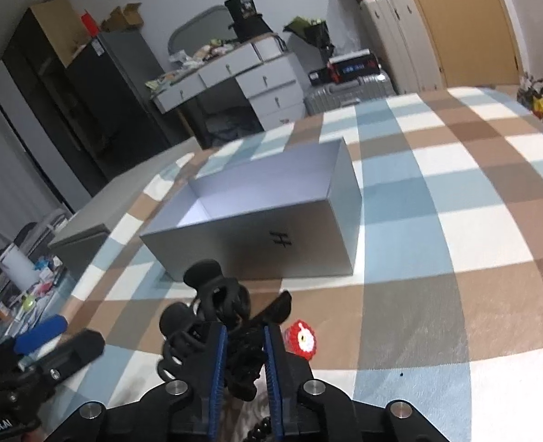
Next, the distance between the surface at x=184, y=390 and the surface at x=438, y=357. A rough figure will do. Answer in a sentence.

My estimate is 13cm.

What's the depth to the surface at x=370, y=71? A rough figure will do. Tell me briefly.

Roughly 121cm from the viewpoint.

Camera distance of the surface at x=184, y=390? A rough figure will do. Answer in a sentence.

It's 7cm away.

Which is at a greater distance from the camera, the surface at x=348, y=25 or the surface at x=434, y=367? Answer in a sentence.

The surface at x=348, y=25 is deeper.

Any idea how far the surface at x=434, y=367 is from the surface at x=466, y=352? A rough figure will do. Tell me briefly.

approx 2cm

What margin of depth does the surface at x=489, y=262 have over the surface at x=438, y=357? A rough figure will do. Tell me briefly.

By about 3cm.

the depth at the surface at x=466, y=352? A rough figure will do. Tell me briefly.

About 11cm.

Please compute the straight-line distance between the surface at x=348, y=25 and the surface at x=370, y=71. A rough figure will do. Tell me briefly.

approx 75cm

